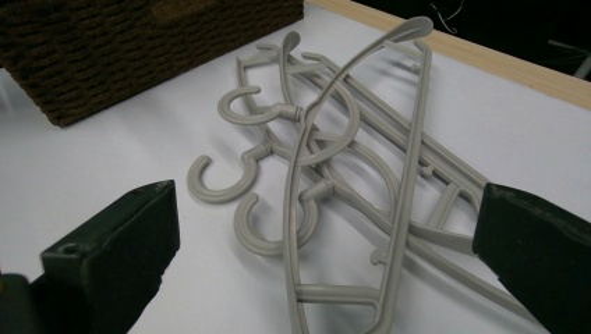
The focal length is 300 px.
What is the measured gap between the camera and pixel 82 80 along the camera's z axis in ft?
1.083

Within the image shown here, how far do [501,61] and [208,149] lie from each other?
1.341ft

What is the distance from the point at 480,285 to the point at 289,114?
0.726ft

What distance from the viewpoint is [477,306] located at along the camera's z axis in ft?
0.651

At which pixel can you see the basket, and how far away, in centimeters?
(140, 42), 34.7 centimeters

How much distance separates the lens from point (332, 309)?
203 millimetres

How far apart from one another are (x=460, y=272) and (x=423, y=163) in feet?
0.327

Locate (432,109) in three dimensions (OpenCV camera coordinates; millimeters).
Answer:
(150, -63, 328)

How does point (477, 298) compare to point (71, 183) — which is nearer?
point (477, 298)

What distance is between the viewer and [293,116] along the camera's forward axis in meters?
0.319

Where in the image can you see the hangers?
[349, 160]

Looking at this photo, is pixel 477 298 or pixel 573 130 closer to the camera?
pixel 477 298

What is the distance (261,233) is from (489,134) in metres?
0.243

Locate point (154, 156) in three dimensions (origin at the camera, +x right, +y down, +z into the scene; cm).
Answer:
(-14.3, -1.0, 30.6)

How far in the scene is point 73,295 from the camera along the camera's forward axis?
0.056 meters

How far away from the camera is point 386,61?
395 millimetres

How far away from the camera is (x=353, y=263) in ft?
0.731

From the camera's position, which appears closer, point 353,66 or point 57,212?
point 57,212

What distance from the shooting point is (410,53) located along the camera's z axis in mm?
399
